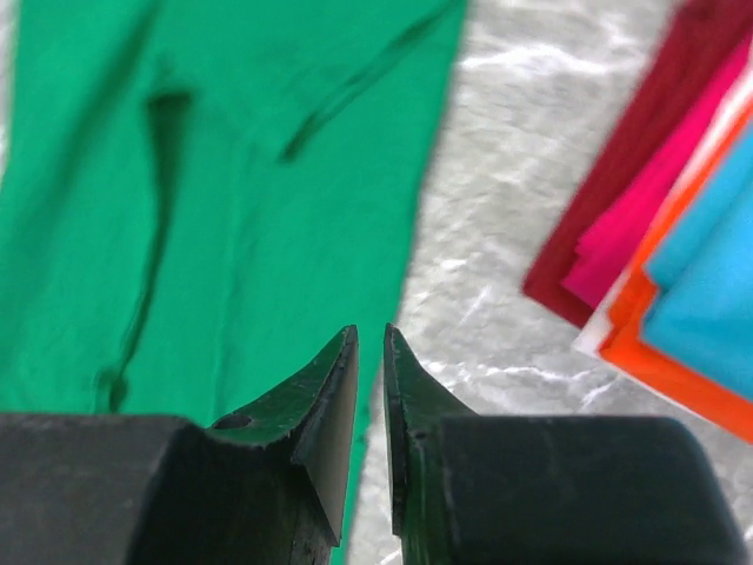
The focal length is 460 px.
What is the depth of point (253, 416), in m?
0.08
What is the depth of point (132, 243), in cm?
28.3
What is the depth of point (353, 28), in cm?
24.5
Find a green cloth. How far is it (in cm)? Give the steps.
Position in the image: (218, 161)
Endpoints: (8, 168), (408, 258)
Apparent size = √((408 − 8)² + (258 − 168)²) = 410 px
True size ≈ 24.8 cm
Depth = focal length × true size / apparent size = 460 × 24.8 / 410 = 27.8 cm
